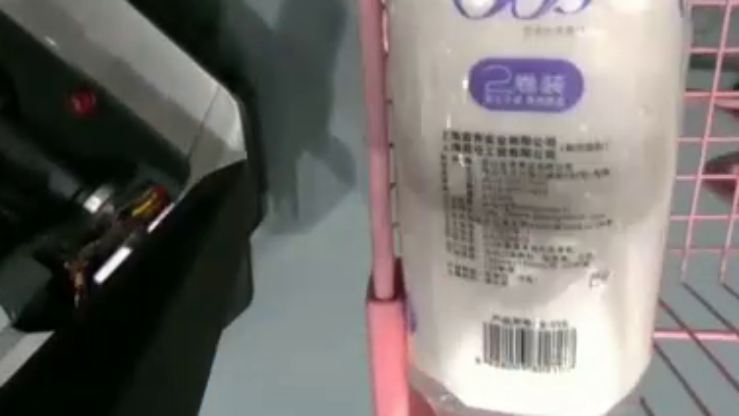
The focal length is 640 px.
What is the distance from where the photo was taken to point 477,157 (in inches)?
6.17

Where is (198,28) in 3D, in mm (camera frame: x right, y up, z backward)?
(-194, 207, -774)

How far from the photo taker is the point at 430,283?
0.184 meters

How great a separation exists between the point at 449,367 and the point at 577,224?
0.062 meters

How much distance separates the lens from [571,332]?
170 mm

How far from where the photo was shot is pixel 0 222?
2.517 feet

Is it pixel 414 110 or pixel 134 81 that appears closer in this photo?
pixel 414 110

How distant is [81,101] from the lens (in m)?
0.686

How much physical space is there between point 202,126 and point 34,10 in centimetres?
18.3

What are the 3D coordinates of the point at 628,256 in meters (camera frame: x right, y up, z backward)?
(0.068, -0.013, -0.163)

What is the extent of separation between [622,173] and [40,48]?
0.658 metres

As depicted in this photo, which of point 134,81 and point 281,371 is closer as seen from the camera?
point 134,81

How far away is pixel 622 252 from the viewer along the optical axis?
161mm

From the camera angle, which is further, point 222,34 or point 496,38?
point 222,34

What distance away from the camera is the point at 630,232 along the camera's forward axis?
6.30 inches

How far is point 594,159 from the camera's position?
149 mm

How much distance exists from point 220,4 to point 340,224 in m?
0.308

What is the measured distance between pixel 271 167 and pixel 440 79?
70.9 cm

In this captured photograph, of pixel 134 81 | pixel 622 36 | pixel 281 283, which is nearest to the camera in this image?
pixel 622 36

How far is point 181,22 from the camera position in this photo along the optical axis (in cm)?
77.4

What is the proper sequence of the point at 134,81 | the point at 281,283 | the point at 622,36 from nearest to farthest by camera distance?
the point at 622,36, the point at 134,81, the point at 281,283

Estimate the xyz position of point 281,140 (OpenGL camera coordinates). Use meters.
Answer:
(-0.107, 0.084, -0.828)

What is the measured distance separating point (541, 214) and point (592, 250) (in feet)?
0.055
